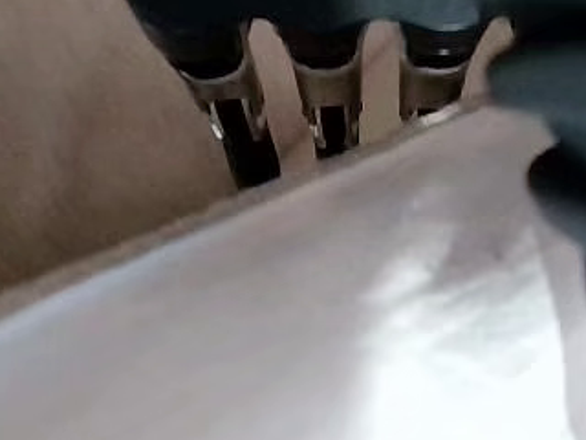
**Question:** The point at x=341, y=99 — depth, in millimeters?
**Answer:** About 141mm from the camera.

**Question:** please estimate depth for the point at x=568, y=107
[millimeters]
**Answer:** Maybe 75mm.

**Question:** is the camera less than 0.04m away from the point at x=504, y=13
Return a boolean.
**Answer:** false

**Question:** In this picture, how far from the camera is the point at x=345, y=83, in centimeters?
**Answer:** 13.6cm.

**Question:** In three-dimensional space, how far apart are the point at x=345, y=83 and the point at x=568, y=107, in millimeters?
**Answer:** 67mm or so.

